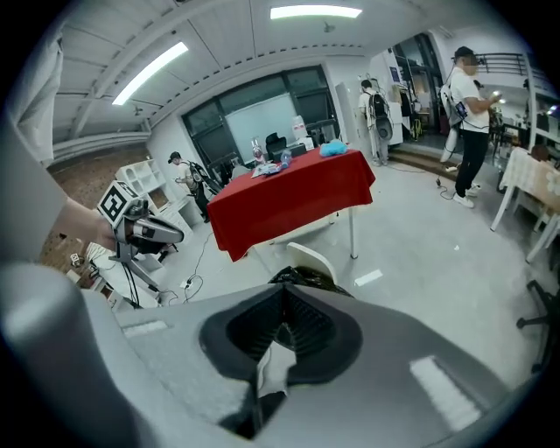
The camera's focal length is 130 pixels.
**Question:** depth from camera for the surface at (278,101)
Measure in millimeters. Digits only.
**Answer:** 2537

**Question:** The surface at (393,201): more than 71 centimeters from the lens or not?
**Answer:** yes

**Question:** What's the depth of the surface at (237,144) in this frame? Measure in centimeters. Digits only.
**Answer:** 292.6

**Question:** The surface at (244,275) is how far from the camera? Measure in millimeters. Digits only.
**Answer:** 1221

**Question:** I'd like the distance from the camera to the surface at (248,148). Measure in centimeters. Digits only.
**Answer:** 300.2

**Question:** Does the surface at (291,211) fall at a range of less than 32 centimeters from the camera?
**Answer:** no

